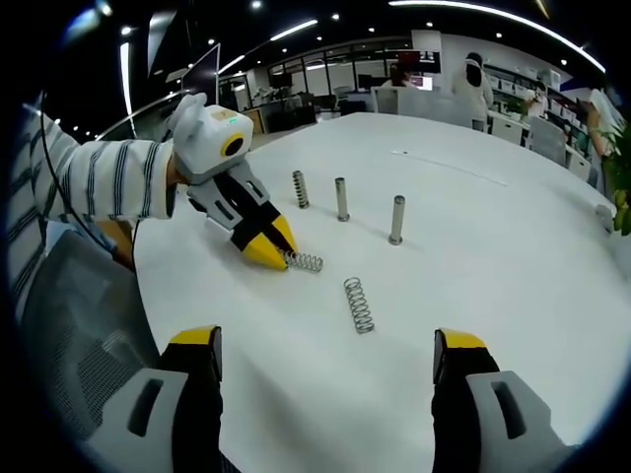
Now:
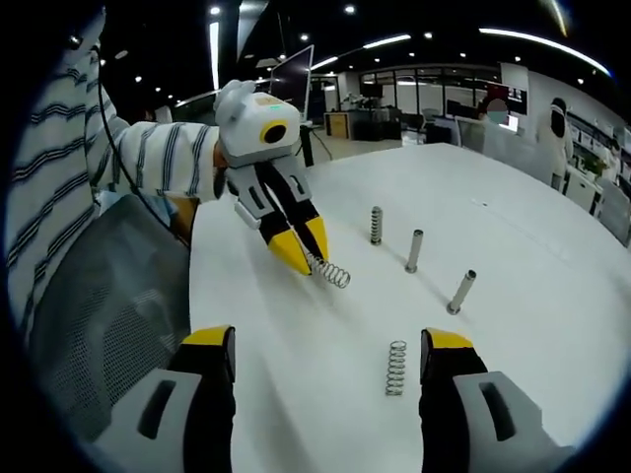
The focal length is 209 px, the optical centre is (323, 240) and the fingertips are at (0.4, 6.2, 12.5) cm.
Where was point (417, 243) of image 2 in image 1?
[342, 192]
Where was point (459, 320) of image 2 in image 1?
[405, 248]
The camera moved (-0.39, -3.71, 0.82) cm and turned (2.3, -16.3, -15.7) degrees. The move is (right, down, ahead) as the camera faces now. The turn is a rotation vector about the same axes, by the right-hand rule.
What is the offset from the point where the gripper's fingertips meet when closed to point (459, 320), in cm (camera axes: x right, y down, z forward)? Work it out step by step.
In image 1: (405, 248)
Lens distortion: too large to triangulate
Depth ≈ 18.2 cm
Right of the camera ≈ 15.0 cm
Down from the camera ≈ 8.8 cm
From the fingertips = (right, down, depth) - fingertips = (15.0, 8.8, 18.2) - (0.4, 6.2, 12.5) = (14.6, 2.6, 5.7) cm
Is that point where the fingertips would close? no
